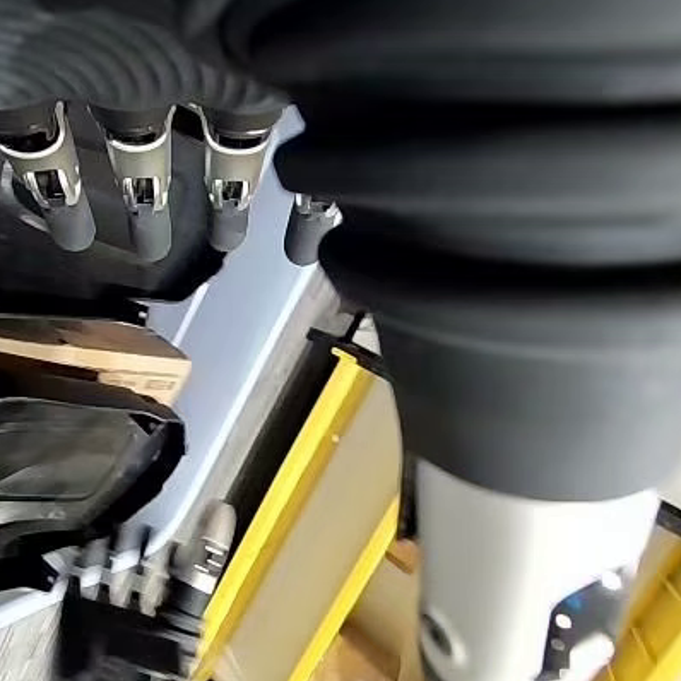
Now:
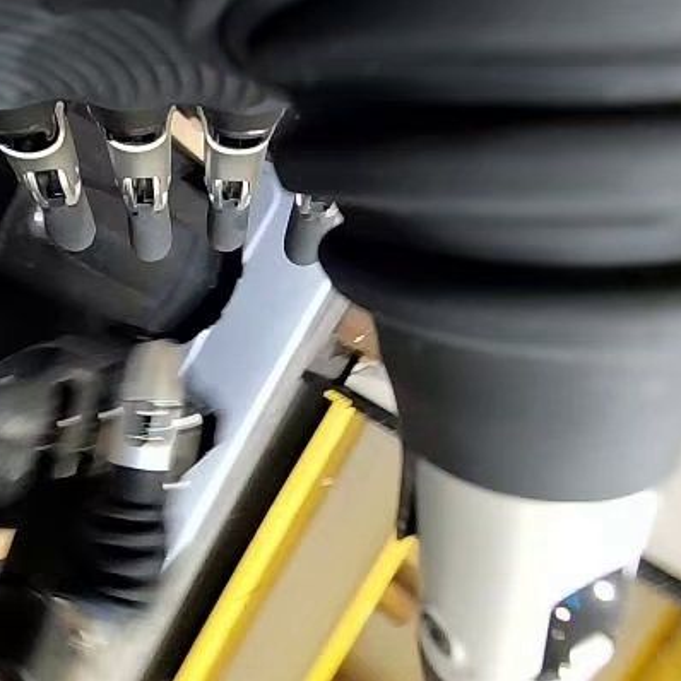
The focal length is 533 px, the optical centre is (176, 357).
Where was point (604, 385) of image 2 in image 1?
on the gripper
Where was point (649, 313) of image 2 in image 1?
on the gripper
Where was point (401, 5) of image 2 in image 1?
on the gripper
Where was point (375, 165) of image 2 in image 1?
on the gripper
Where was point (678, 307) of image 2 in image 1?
on the gripper
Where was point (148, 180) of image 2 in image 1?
on the gripper
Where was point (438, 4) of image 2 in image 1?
on the gripper
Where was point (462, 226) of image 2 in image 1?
on the gripper
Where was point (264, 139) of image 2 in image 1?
on the gripper
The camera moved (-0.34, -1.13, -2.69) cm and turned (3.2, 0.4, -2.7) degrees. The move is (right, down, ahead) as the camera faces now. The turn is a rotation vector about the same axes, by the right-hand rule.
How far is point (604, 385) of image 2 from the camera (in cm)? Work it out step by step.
Match in image 1: it moves with the camera, so can't triangulate
Depth ~ 5.2 cm
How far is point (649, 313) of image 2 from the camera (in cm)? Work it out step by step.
Match in image 1: it moves with the camera, so can't triangulate
Depth ~ 4.8 cm
